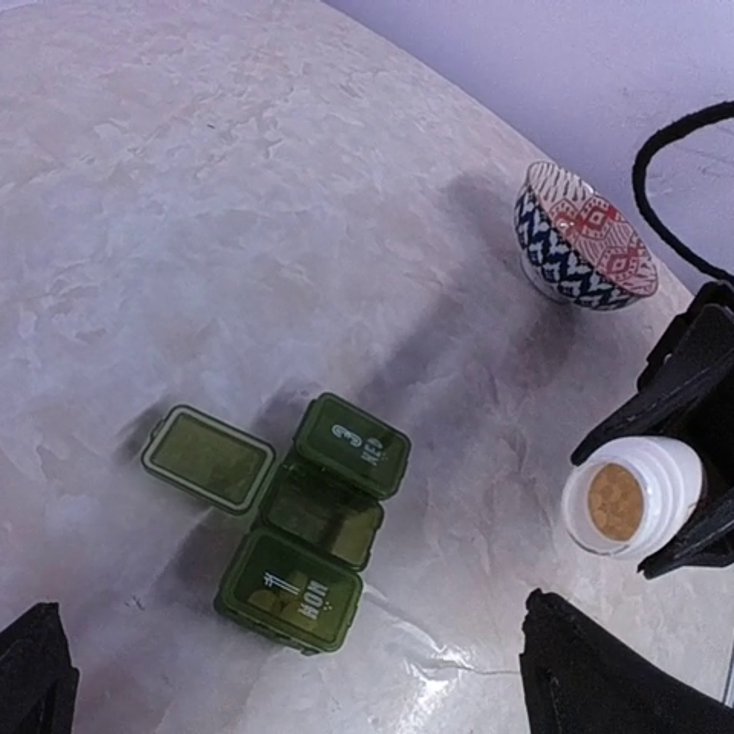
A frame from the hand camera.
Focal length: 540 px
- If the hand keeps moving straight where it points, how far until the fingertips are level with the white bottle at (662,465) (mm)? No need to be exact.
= 26
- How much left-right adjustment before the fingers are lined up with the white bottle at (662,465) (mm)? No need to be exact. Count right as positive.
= +92
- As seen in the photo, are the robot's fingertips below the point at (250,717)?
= no
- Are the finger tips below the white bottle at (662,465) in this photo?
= yes
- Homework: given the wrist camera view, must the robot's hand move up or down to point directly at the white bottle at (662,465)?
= up
